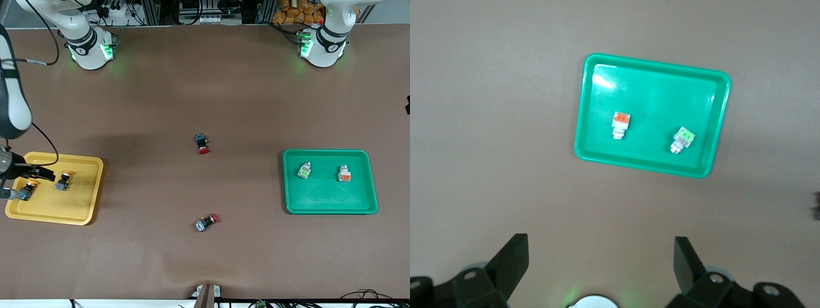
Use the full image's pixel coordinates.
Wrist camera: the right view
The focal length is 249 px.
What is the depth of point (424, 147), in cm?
65.7
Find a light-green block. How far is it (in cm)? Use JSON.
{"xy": [685, 136], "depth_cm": 58.2}
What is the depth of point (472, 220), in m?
0.698
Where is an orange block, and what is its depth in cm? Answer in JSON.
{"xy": [621, 125], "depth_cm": 58.6}
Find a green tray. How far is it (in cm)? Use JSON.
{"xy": [653, 84], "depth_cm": 59.0}
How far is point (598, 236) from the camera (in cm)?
68.5
